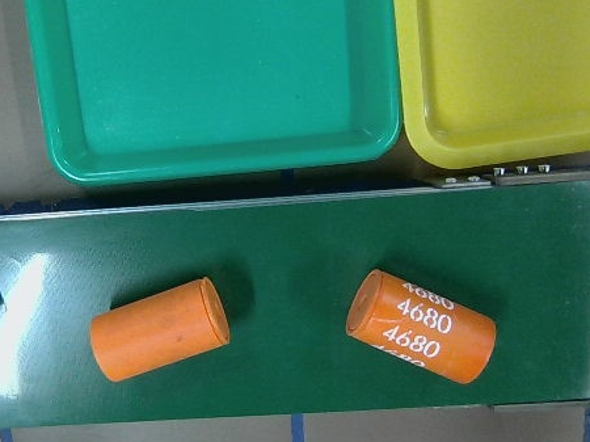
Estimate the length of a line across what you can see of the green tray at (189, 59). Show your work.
Real span: about 24.7 cm
Opposite edges: (36, 66), (394, 38)
Span in the image = sqrt((394 - 36)^2 + (66 - 38)^2) = 359 px
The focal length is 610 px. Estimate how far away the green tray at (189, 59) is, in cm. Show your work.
Distance from the camera = focal length * real span / span in the image = 610 * 24.7 / 359 = 42.0 cm
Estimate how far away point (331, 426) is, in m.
0.503
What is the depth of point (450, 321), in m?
0.378
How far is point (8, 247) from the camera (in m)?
0.408
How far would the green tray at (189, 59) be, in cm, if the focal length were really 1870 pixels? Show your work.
Distance from the camera = focal length * real span / span in the image = 1870 * 24.7 / 359 = 128.7 cm
